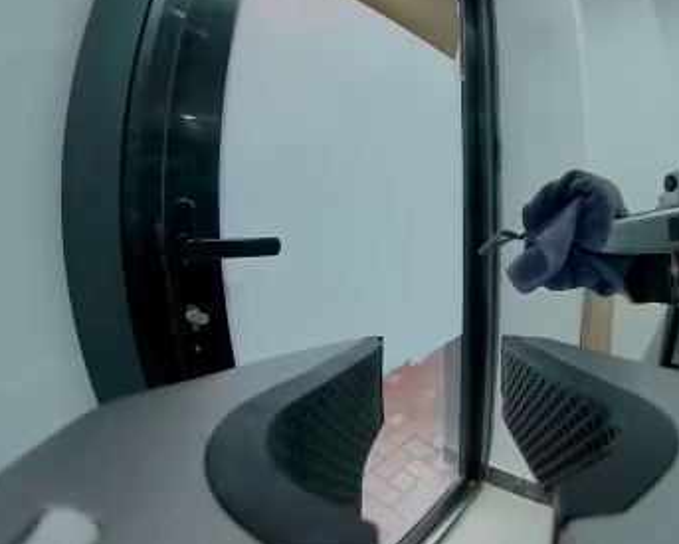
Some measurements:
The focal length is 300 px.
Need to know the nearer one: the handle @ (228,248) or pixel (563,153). the handle @ (228,248)
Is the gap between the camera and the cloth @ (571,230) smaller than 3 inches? no
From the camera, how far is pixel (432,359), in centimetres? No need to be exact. ~96 centimetres
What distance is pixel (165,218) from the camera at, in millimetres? ~355 millimetres
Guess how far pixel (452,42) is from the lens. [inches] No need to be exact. ~25 inches
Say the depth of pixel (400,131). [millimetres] ~610 millimetres
